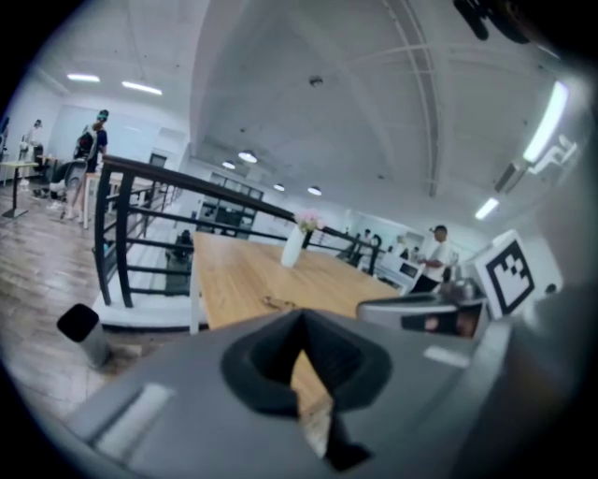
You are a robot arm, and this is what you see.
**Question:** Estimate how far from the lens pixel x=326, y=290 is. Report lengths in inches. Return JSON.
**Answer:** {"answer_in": 22.2}

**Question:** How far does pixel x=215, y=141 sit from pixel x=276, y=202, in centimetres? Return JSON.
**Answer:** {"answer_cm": 363.2}

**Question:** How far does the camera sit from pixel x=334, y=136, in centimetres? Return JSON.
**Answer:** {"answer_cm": 314.8}

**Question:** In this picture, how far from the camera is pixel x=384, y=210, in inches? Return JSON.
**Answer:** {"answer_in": 183.7}

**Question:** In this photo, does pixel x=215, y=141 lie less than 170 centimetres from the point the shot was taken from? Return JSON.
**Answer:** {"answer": false}

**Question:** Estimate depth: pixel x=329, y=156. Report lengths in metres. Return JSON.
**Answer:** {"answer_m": 4.105}

